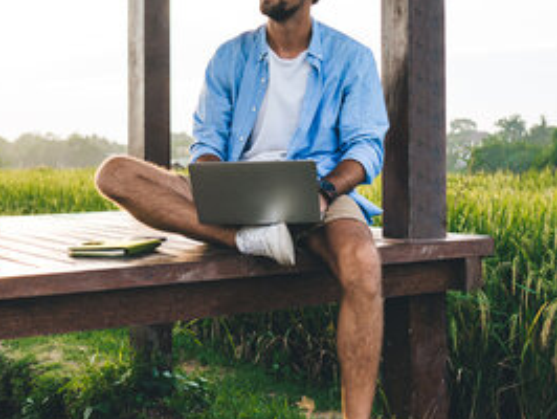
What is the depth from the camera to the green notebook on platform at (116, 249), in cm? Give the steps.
Edge pixels: (68, 253), (162, 245)
True size parallel to the image plane ≈ 33.1 cm
Size in pixels = √((162 - 68)² + (253 - 245)²) = 94 px
Focal length ≈ 930 px
Depth = focal length · true size / size in pixels = 930 · 33.1 / 94 = 327.5 cm
